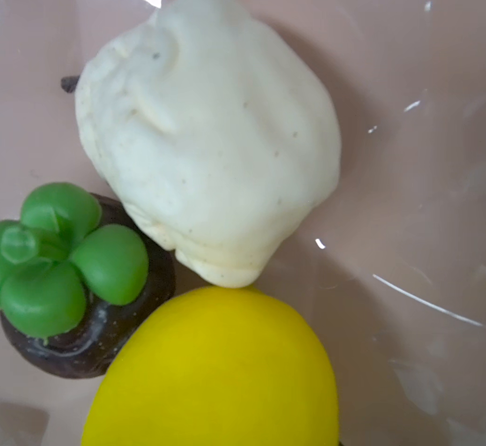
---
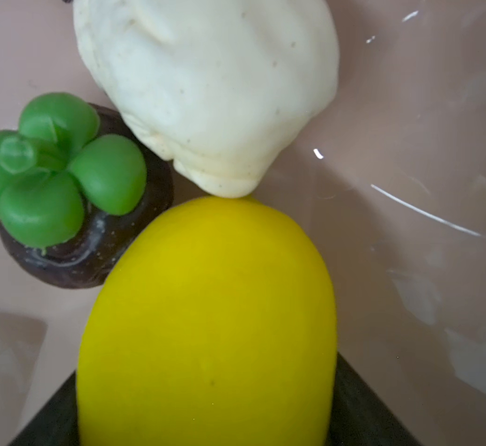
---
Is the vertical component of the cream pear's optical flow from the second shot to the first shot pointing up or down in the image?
Down.

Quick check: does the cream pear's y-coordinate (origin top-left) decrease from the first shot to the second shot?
Yes.

